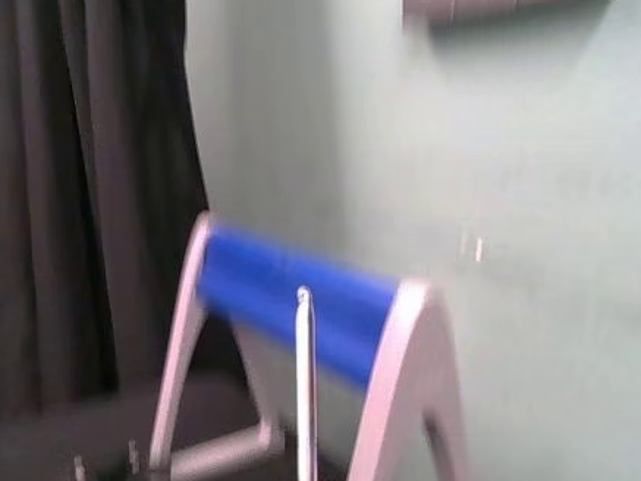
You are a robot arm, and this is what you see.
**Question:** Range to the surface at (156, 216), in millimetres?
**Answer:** 1001 mm, roughly.

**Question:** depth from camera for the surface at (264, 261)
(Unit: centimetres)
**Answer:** Estimated at 47.8 cm.

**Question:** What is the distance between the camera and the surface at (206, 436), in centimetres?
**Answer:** Roughly 68.8 cm from the viewpoint.

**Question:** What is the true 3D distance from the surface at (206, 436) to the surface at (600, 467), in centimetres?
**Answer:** It comes to 46.9 cm.

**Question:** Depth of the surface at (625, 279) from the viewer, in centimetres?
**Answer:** The surface at (625, 279) sits about 63.3 cm away.

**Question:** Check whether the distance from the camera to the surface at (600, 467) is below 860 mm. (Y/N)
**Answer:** Y

